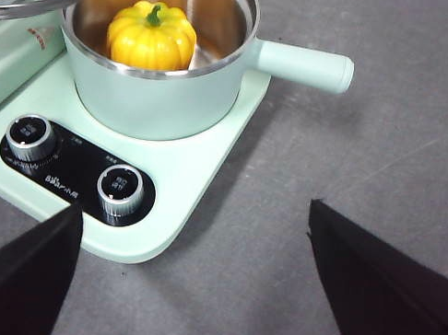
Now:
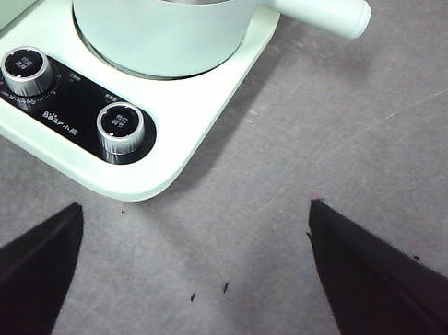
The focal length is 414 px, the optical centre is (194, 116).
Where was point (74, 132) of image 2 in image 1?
[75, 195]
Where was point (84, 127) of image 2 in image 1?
[85, 190]
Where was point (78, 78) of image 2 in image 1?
[80, 142]
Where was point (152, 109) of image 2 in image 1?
[151, 169]
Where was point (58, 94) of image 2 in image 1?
[60, 158]
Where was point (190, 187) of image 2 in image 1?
[190, 245]
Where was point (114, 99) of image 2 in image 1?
[114, 161]
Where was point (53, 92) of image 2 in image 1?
[55, 156]
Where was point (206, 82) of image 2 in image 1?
[202, 141]
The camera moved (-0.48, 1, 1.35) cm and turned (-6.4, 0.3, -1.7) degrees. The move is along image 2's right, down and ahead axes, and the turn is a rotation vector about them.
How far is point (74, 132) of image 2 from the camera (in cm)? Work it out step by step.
Match in image 1: (75, 195)
Lens distortion: small
Without the rotation = (75, 195) rotated by (6.4, -0.3, 1.7) degrees = (73, 144)
Disparity in y = 144 - 132 = 12 px
Pixels from centre = 144 - 116 = 28 px
Depth = (focal length * move down - pixels from centre * move ahead) / disparity = (414 * 1 - 28 * 1.35) / 12 = (414 - 37.8) / 12 = 376.2 / 12 = 31.3 cm
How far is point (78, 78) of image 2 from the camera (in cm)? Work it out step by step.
Match in image 1: (80, 142)
Lens distortion: small
Without the rotation = (80, 142) rotated by (6.4, -0.3, 1.7) degrees = (78, 92)
Disparity in y = 92 - 78 = 14 px
Pixels from centre = 92 - 116 = -24 px
Depth = (focal length * move down - pixels from centre * move ahead) / disparity = (414 * 1 - (-24) * 1.35) / 14 = (414 - (-32.4)) / 14 = 446.4 / 14 = 31.9 cm
